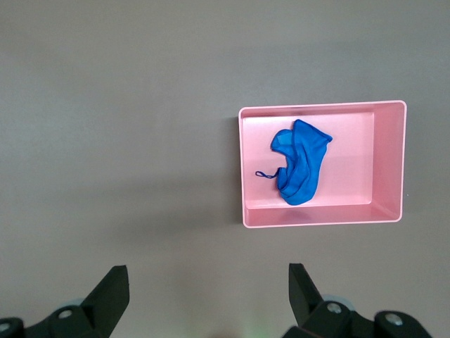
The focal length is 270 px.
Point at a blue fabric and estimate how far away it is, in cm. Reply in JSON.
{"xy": [304, 144], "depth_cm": 60.3}
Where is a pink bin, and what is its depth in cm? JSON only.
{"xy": [360, 188], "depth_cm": 64.1}
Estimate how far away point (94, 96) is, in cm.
62.6
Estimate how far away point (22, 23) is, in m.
0.607
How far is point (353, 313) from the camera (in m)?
0.106
